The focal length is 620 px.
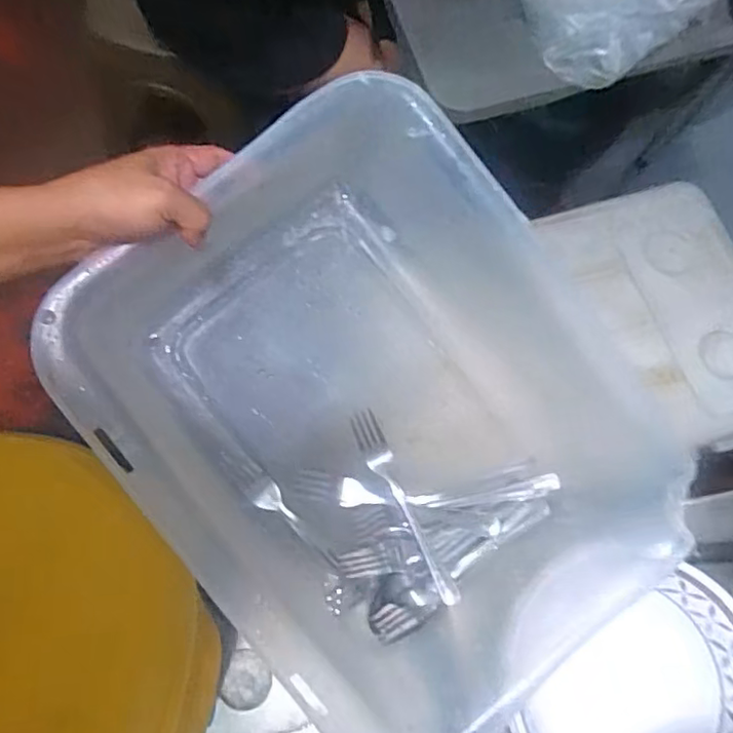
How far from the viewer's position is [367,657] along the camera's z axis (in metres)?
0.509

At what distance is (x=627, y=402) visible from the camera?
1130 millimetres

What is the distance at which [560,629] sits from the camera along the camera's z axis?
1.511ft

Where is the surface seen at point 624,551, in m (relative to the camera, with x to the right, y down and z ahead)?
(0.193, 0.141, 0.493)

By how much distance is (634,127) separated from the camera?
136.0 centimetres

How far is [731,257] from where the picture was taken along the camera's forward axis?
1.175 meters

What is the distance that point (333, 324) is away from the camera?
54.3 centimetres

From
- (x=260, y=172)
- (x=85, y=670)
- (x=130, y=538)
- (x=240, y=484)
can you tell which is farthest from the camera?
(x=240, y=484)

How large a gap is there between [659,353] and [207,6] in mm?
975

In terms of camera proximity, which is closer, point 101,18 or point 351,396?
point 351,396

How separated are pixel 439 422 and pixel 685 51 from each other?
2.276 feet

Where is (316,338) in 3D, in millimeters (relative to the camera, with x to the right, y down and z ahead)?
(-46, -24, 541)

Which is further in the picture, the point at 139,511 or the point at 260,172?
the point at 260,172

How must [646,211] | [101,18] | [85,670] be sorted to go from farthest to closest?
[646,211]
[101,18]
[85,670]

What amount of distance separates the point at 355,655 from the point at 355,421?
192 millimetres

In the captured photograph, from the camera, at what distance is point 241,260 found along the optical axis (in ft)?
1.697

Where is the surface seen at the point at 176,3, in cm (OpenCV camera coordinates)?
(-32.7, -61.7, 102.4)

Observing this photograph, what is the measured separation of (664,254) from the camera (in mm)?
1173

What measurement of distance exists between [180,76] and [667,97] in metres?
0.961

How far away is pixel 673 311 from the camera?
1152 millimetres

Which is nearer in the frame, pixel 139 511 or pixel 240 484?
pixel 139 511

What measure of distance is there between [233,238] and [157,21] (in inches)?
30.69

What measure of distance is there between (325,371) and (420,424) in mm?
95
